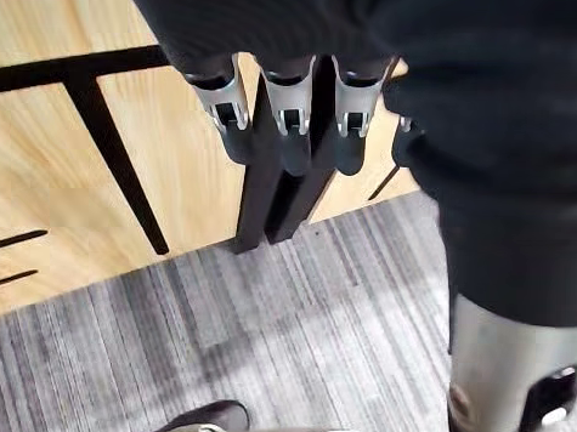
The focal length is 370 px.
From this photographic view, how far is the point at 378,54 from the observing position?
81 millimetres

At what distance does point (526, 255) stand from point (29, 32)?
0.635 feet

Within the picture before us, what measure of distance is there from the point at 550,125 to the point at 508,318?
0.034 m

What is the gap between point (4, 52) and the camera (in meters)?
0.170

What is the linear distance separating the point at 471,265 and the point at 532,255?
0.43 inches

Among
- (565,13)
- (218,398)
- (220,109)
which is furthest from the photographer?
(218,398)

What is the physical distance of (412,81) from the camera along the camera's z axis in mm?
61

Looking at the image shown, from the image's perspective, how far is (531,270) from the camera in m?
0.056

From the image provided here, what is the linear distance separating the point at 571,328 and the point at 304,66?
0.112 metres

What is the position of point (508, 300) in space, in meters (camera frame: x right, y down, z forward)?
(0.039, 0.015, 0.060)

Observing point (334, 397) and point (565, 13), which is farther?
point (334, 397)

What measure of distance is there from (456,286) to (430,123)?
0.033m

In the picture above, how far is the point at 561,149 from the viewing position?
47 millimetres

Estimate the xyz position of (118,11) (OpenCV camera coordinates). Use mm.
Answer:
(-68, -82, 169)

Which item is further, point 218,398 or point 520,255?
point 218,398

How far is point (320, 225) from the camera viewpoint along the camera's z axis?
0.730 metres

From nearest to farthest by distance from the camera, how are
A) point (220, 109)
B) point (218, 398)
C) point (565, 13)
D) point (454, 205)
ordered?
point (565, 13)
point (454, 205)
point (220, 109)
point (218, 398)

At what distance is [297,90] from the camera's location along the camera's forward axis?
0.148 metres

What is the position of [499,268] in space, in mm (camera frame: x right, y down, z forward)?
(37, 9, 59)

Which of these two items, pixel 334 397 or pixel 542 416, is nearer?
pixel 542 416

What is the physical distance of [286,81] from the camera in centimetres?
14.3

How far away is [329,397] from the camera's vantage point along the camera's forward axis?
1.954 feet
